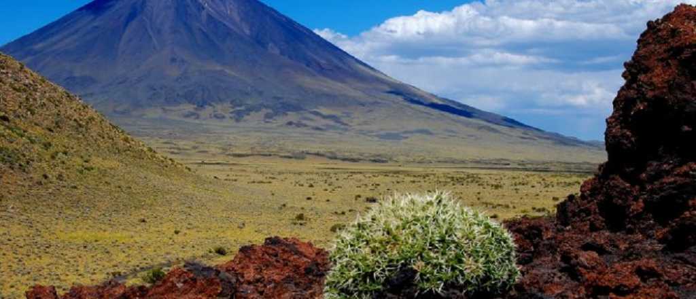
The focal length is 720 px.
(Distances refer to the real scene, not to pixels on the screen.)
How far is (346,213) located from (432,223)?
25.1 metres

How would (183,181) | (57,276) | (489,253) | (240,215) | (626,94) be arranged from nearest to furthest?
(489,253), (626,94), (57,276), (240,215), (183,181)

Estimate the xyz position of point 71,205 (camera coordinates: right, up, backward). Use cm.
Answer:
(-966, -196, -2505)

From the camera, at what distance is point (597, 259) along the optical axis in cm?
752

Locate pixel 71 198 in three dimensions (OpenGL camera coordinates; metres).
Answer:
(-9.93, -1.77, -25.67)

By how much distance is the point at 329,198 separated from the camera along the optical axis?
3947cm

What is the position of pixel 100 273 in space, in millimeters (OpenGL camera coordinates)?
(-5734, -2871, -16578)

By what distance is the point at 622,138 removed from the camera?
910 centimetres

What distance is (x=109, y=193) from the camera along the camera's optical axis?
91.8ft

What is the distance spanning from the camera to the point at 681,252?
7.40 m

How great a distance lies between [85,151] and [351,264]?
27.8m

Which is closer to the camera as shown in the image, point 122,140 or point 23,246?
point 23,246

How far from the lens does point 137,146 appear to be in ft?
127

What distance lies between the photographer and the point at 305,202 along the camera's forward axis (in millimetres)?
36906

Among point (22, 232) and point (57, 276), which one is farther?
point (22, 232)

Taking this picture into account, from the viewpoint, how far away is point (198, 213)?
92.1 feet

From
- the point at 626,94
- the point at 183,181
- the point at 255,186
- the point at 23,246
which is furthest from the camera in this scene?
the point at 255,186

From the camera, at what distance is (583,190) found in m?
10.0

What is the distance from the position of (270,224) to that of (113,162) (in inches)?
384

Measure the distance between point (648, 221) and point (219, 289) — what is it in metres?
5.12

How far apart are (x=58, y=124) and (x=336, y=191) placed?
685 inches

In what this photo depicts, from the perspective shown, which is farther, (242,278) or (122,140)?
(122,140)

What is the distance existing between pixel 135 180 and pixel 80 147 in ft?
11.7
